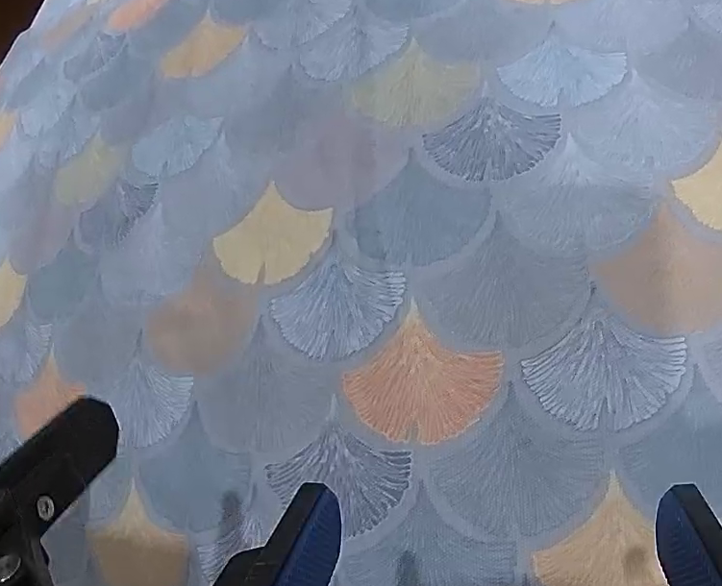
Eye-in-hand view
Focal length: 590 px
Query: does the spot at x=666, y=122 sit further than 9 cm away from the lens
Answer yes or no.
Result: yes
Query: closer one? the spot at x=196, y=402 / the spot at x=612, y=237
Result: spot at x=612, y=237
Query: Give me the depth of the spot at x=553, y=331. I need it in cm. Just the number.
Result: 19.7
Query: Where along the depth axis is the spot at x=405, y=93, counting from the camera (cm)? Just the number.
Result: 25.4
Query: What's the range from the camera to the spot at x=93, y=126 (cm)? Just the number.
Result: 32.4
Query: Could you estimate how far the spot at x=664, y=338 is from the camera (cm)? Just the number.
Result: 18.3
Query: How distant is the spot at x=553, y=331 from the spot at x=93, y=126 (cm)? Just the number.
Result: 28.7
